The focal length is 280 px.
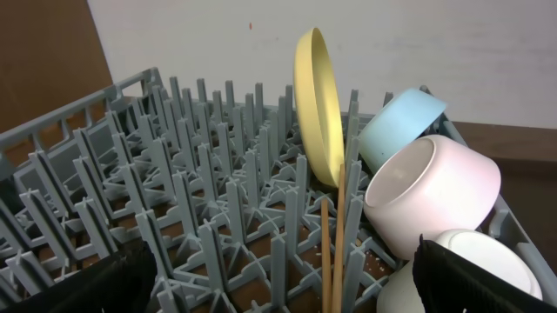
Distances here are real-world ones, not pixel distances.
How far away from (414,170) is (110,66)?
68.5cm

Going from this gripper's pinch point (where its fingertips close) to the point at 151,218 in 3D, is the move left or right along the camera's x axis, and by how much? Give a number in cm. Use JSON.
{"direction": "left", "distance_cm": 9.9}

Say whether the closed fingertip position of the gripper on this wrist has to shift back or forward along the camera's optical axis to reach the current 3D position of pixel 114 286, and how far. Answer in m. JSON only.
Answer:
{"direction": "back", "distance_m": 0.022}

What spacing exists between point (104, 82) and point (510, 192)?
78.5cm

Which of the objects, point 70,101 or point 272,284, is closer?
point 272,284

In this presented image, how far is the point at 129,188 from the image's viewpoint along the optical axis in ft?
0.892

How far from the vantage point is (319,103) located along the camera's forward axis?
1.232 ft

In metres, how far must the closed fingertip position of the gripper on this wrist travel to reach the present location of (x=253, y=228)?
0.220

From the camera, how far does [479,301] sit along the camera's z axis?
0.211 ft

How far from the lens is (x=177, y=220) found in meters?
0.312

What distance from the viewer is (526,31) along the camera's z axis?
47.2 centimetres

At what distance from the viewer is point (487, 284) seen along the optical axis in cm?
6.4

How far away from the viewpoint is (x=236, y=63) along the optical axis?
0.588 meters

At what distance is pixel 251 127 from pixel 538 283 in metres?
0.371

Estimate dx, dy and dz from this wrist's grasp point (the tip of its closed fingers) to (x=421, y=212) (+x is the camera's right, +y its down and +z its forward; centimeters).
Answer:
(10.6, 0.8, 11.6)

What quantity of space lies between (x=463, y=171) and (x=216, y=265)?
20.3 cm

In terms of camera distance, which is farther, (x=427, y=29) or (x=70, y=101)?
(x=70, y=101)

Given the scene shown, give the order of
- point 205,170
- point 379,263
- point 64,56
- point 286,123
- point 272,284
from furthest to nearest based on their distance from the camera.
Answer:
point 64,56, point 286,123, point 205,170, point 379,263, point 272,284

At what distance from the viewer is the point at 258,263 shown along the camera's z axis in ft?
0.833

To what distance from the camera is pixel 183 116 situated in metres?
0.478

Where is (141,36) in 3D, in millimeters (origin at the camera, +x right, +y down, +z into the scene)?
(-295, -256, 592)

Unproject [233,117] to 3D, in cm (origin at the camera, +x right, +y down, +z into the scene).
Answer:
(-7.1, -5.9, 42.6)

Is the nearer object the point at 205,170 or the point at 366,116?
the point at 205,170

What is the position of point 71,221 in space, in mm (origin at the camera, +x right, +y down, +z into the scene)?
(-222, 68, 297)

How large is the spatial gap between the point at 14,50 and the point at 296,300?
0.576 meters

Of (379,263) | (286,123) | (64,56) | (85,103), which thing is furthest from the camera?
(64,56)

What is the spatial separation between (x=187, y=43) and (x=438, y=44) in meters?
0.484
